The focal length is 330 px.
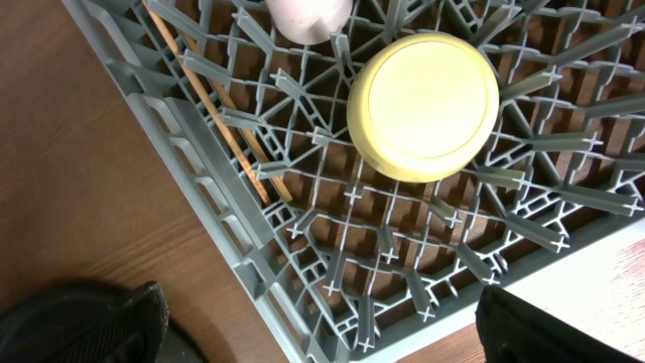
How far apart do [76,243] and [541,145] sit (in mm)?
514

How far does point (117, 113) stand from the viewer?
37.2 cm

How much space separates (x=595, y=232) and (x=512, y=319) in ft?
0.997

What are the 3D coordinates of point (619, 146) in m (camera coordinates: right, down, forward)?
(0.277, -0.031, 0.299)

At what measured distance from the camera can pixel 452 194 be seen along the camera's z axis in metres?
0.326

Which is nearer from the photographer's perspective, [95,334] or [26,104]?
[95,334]

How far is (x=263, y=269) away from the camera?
28.7 cm

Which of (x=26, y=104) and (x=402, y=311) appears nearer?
(x=402, y=311)

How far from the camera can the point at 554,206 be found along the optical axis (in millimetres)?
304

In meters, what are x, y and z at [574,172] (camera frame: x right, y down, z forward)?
(0.232, -0.007, 0.295)

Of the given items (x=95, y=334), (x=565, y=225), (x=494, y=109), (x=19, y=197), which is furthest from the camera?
(x=19, y=197)

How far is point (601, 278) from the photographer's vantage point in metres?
0.318

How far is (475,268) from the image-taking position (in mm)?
273

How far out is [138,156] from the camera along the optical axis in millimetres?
372

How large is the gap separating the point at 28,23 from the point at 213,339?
42.6cm

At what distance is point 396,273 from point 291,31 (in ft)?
0.815

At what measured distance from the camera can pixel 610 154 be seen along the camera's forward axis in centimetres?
30.1
